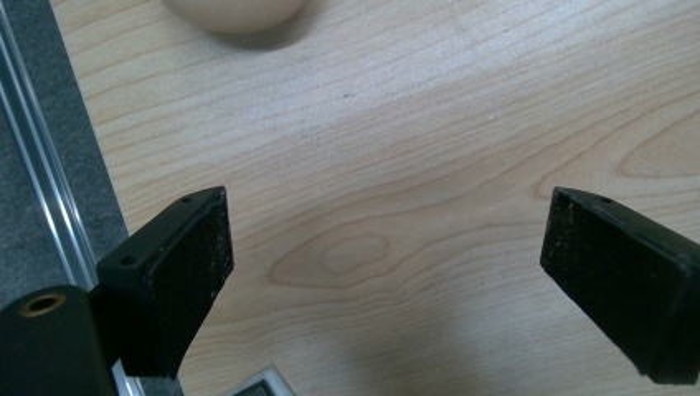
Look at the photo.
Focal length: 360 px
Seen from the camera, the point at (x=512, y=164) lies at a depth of 12.2 centimeters.
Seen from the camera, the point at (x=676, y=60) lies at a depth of 11.6 centimeters.
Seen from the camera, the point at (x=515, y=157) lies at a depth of 12.2 centimeters.
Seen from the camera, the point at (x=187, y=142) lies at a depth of 13.0 centimeters.
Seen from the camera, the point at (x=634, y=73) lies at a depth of 11.7 centimeters.
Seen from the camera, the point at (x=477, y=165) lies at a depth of 12.3 centimeters.
